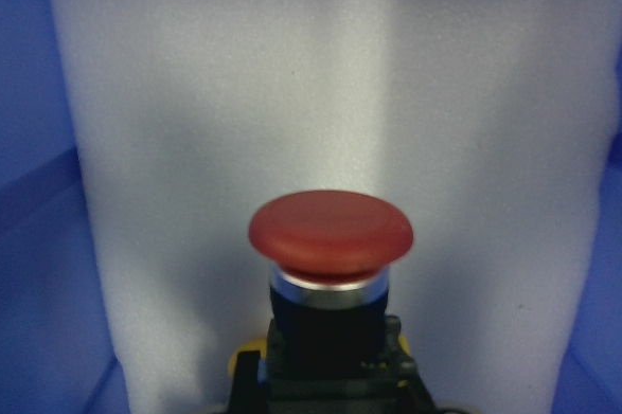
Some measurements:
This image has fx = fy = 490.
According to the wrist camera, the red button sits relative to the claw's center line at 5.2 cm up.
